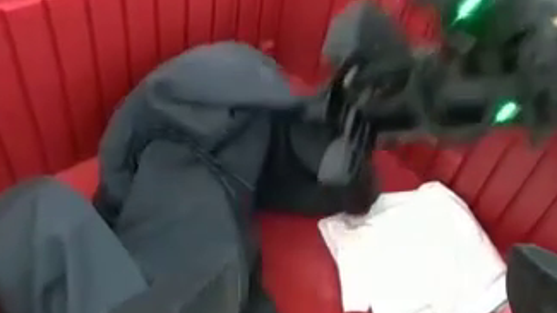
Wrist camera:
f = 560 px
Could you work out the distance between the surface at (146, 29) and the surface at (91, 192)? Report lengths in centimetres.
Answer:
16.3 cm.
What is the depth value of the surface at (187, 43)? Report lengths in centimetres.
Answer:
56.2 cm.
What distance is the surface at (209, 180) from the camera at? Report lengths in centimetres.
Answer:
47.6 cm.
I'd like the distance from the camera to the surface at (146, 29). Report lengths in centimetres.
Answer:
51.9 cm.
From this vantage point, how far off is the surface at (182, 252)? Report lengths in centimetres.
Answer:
45.2 cm.
